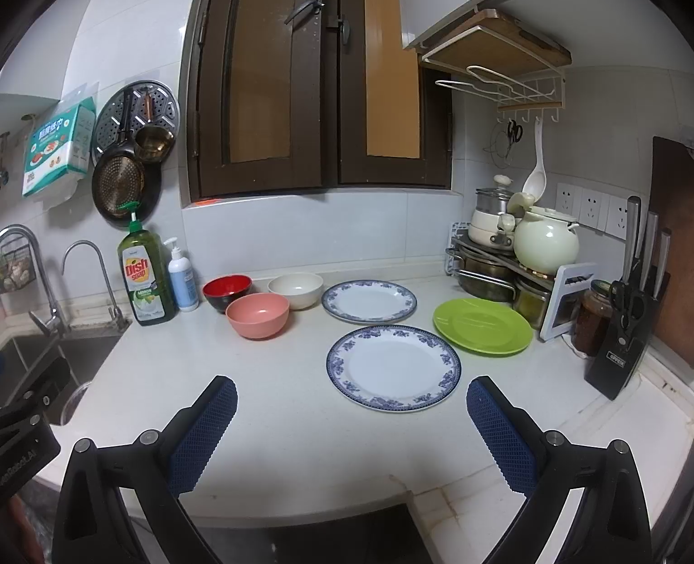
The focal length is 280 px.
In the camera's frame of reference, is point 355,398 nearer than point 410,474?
No

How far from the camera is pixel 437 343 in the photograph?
0.471 meters

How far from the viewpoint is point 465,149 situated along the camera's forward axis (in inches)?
27.04

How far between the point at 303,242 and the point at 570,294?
2.064ft

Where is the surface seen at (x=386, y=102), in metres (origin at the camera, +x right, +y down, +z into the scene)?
(0.107, -0.507, 0.667)

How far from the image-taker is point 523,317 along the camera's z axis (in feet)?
1.716

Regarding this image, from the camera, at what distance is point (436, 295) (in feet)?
2.238

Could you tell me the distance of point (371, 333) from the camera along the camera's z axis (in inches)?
20.10

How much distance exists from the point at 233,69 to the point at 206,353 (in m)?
0.697

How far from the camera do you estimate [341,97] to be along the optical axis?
0.626 m

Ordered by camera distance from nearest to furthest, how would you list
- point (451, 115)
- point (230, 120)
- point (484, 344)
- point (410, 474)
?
1. point (410, 474)
2. point (484, 344)
3. point (230, 120)
4. point (451, 115)

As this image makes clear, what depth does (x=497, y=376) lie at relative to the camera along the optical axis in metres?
0.396

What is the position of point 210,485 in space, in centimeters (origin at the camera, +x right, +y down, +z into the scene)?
(-15.8, 22.9, 22.8)

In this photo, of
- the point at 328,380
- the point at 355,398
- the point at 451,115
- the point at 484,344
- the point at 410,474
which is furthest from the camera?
the point at 451,115

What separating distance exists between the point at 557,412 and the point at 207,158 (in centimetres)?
90.0

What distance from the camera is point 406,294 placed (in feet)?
2.177

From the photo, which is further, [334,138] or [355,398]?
[334,138]

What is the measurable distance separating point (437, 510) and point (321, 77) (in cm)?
78.4

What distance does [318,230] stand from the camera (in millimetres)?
690

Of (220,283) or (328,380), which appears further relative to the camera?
(220,283)

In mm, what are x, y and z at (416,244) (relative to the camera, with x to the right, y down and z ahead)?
(195, -105, 766)

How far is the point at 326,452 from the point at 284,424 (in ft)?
0.238

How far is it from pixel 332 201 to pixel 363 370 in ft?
1.379
